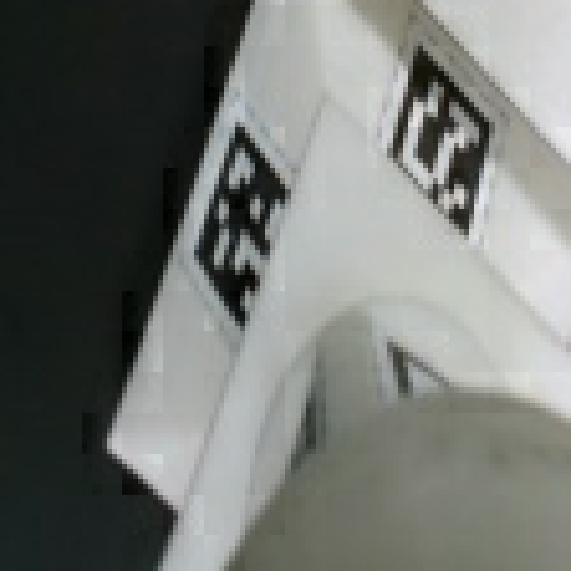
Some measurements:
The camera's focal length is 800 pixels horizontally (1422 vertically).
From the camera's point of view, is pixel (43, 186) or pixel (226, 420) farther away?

pixel (43, 186)

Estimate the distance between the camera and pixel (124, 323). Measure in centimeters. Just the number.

19.5

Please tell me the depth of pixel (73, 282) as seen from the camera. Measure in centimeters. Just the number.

19.5

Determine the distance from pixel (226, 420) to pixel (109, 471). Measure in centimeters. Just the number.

7.2

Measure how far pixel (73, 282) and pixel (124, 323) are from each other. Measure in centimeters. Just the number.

1.3

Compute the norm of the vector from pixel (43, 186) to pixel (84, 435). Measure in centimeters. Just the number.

3.5

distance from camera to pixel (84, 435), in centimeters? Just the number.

20.0

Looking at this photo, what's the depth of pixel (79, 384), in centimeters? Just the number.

19.8

